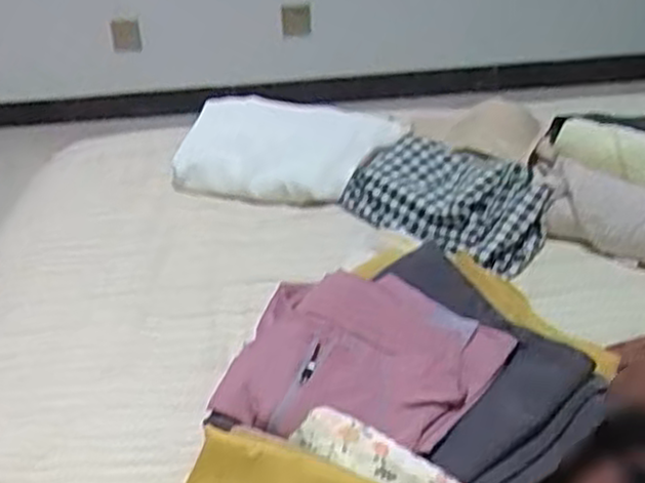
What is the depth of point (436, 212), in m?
0.955
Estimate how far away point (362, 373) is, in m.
0.682
